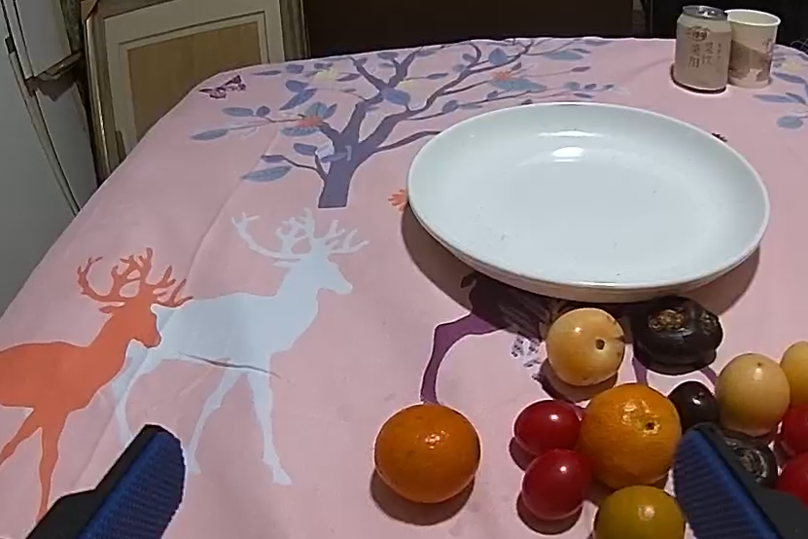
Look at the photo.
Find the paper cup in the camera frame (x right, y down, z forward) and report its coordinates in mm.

[371, -272, 569]

